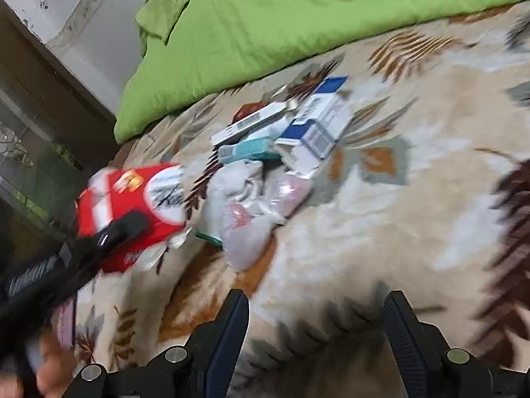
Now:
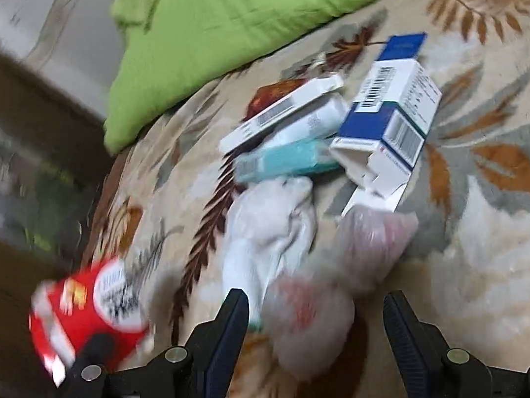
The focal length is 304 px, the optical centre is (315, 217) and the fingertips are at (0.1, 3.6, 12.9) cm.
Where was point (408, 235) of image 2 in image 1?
[306, 191]
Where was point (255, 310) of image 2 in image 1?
[218, 235]
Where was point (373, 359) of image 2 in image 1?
[277, 257]
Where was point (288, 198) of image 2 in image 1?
[246, 171]
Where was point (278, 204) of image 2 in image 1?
[239, 173]
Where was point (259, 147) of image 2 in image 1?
[236, 143]
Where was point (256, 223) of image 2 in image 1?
[225, 183]
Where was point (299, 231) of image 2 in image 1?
[251, 191]
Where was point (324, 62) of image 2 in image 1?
[286, 92]
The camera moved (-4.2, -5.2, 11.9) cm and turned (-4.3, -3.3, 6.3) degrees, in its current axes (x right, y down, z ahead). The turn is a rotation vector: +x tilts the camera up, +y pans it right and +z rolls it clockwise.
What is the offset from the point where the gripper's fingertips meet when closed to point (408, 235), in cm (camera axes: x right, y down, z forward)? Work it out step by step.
In image 1: (306, 191)
Lens distortion: small
With the camera's turn undone = (306, 191) rotated by (4.3, 3.3, -6.3) degrees = (319, 168)
Shift in x = 319 − 408 = -89 px
Pixels from centre = 319 − 315 = 4 px
Depth = (focal length × move right − pixels from centre × move ahead) / shift = (304 × (-4.2) − 4 × 11.9) / (-89) = (-1276.8 − 47.6) / (-89) = -1324.4 / (-89) = 14.9 cm
Right of the camera = (x − centre x) × depth / focal length = (408 − 315) × 14.9 / 304 = 4.6 cm
Down from the camera = (y − centre y) × depth / focal length = (235 − 217) × 14.9 / 304 = 0.9 cm
From the fingertips = (right, down, depth) − fingertips = (4.6, 0.9, 14.9) − (0.1, 3.6, 12.9) = (4.5, -2.7, 2.0) cm
Between the fingers? no
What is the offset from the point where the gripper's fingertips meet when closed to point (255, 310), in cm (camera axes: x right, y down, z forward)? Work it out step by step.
In image 1: (218, 235)
Lens distortion: small
With the camera's turn undone = (218, 235) rotated by (4.3, 3.3, -6.3) degrees = (238, 221)
Shift in y = 221 − 310 = -89 px
Pixels from centre = 221 − 217 = 4 px
Depth = (focal length × move down − pixels from centre × move ahead) / shift = (304 × (-5.2) − 4 × 11.9) / (-89) = (-1580.8 − 47.6) / (-89) = -1628.4 / (-89) = 18.3 cm
Right of the camera ≈ -3.8 cm
Down from the camera ≈ 5.9 cm
From the fingertips = (right, down, depth) − fingertips = (-3.8, 5.9, 18.3) − (0.1, 3.6, 12.9) = (-3.9, 2.3, 5.4) cm
Between the fingers? no
